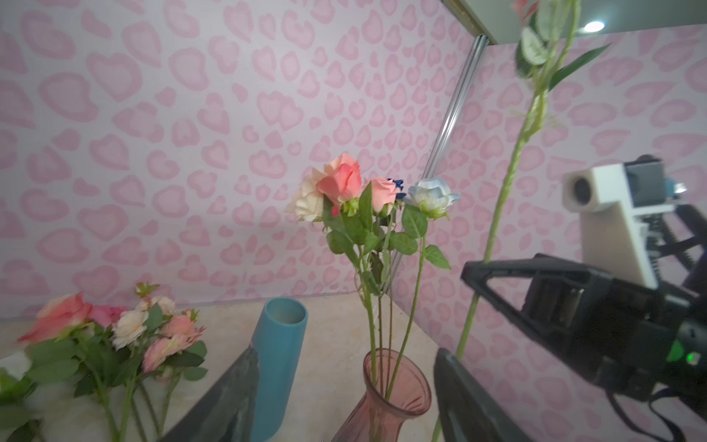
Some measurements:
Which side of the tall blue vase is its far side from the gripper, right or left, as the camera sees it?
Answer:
Left
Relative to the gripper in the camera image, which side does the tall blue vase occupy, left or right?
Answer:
Left
